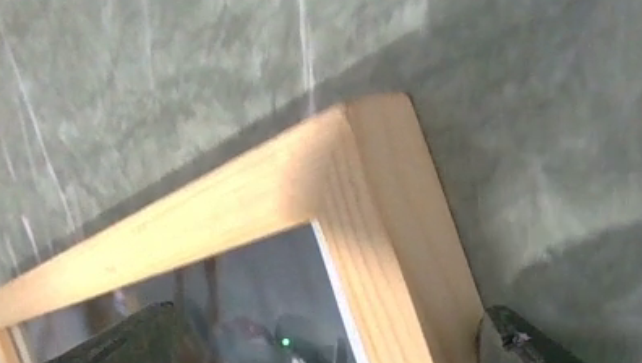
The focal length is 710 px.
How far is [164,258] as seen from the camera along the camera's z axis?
218mm

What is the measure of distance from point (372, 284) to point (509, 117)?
0.04m

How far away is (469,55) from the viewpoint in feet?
0.47

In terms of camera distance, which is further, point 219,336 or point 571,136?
point 219,336

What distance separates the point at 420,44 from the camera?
0.15 metres

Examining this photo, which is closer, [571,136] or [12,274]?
[571,136]

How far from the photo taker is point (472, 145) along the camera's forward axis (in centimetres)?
14.7

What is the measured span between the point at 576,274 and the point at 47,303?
24.8cm

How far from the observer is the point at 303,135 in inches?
6.11

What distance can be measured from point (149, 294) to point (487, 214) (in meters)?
0.15

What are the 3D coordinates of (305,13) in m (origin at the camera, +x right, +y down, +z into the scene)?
(-0.003, -0.041, 0.175)

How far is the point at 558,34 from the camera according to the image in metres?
0.13

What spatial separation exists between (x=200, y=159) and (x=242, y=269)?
0.137 ft

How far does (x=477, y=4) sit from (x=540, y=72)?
0.062 feet

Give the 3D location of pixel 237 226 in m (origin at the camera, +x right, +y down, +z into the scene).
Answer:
(-0.021, 0.012, 0.183)

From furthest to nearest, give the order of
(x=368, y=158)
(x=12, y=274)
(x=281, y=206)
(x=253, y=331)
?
1. (x=12, y=274)
2. (x=253, y=331)
3. (x=281, y=206)
4. (x=368, y=158)

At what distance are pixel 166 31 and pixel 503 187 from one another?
126 mm

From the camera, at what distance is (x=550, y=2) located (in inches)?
5.00

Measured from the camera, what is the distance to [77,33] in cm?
26.9

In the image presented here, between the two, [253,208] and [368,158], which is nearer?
[368,158]

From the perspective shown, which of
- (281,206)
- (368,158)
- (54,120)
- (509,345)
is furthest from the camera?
(54,120)

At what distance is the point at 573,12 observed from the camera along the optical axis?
0.407 feet

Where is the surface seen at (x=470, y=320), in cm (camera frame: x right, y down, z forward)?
(3.3, 3.0, 15.0)
